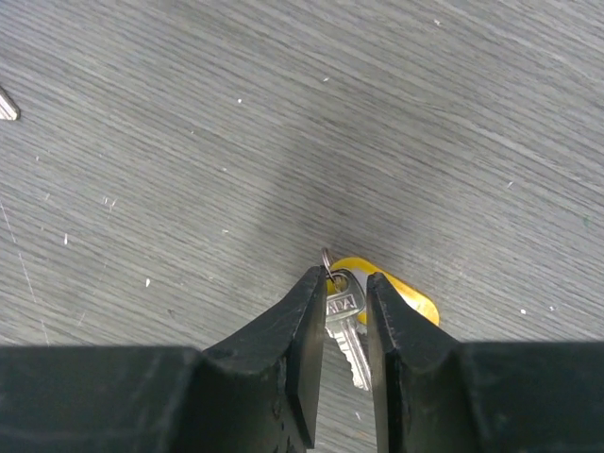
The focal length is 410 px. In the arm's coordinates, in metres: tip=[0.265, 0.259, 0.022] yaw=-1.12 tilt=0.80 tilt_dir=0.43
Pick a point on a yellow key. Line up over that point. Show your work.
Yellow key: pixel (356, 264)
Where the gripper would land: (344, 278)
Offset right in the picture ≈ 0.004 m
Offset up in the picture ≈ 0.005 m
Picture right, in the arm's axes = (cos(yaw), sin(yaw)) = (cos(-1.12), sin(-1.12)) = (0.436, -0.900)
Picture up, in the arm's axes = (-sin(yaw), cos(yaw)) = (0.900, 0.436)
Move = offset right × picture right + offset up × picture up = 0.004 × (0.436, -0.900) + 0.005 × (0.900, 0.436) = (0.006, -0.001) m
Target = tip + move = (0.265, 0.259) + (0.006, -0.001) = (0.271, 0.258) m
Distance to move = √(0.006² + (-0.001)²) = 0.006 m
Lined up already (within 0.02 m)? 0.006 < 0.02, so yes
